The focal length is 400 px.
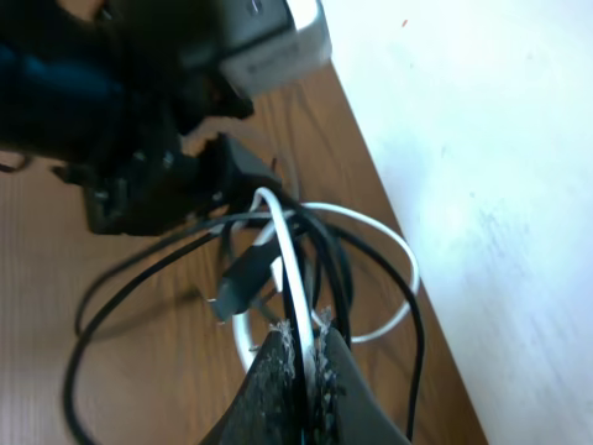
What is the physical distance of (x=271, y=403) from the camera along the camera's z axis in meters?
0.065

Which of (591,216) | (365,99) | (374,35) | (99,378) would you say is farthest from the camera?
(365,99)

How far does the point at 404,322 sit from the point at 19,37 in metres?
0.515

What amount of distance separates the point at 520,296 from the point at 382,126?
0.306m

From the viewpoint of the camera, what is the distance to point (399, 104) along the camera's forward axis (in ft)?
1.849

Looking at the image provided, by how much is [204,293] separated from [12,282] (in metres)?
0.196

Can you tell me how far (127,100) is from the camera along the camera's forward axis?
0.528ft

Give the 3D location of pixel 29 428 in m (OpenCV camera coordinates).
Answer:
(-0.248, 0.191, 0.371)

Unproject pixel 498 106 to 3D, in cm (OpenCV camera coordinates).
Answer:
(21.7, -12.4, 42.7)

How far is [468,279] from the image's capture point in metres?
0.501

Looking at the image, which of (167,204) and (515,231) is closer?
(167,204)

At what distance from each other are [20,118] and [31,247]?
358 millimetres

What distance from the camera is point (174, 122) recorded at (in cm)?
17.2

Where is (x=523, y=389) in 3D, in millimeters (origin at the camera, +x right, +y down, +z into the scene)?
(259, 191, 453)

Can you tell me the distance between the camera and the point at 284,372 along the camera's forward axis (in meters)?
0.083

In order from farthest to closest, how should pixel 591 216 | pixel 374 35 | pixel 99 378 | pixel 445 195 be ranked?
pixel 374 35, pixel 445 195, pixel 99 378, pixel 591 216

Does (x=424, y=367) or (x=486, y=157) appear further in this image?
(x=424, y=367)

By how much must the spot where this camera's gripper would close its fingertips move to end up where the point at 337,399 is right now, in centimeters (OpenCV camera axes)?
(0.6, -0.6, -3.1)

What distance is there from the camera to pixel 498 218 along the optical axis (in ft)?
1.470

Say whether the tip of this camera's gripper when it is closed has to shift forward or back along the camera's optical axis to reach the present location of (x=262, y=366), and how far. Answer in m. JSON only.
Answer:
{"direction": "back", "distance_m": 0.021}

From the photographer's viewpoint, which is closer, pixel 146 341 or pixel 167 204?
pixel 167 204

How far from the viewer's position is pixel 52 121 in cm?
14.3

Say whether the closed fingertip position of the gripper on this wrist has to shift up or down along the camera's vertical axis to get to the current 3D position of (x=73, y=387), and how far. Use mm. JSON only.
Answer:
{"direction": "down", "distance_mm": 128}

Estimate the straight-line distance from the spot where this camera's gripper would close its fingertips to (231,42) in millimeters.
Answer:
112

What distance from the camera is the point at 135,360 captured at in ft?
1.378

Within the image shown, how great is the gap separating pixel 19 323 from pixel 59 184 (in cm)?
16.0

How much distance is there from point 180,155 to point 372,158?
0.516 metres
